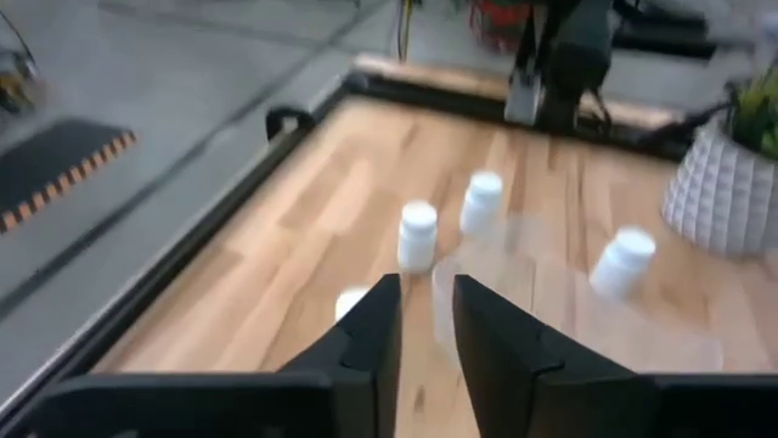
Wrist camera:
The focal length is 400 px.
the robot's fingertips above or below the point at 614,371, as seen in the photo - above
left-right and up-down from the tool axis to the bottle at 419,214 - right by 0.7 inches, then down by 3.0 inches
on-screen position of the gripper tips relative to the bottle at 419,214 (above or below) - below
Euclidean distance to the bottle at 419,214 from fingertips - 11.9 inches
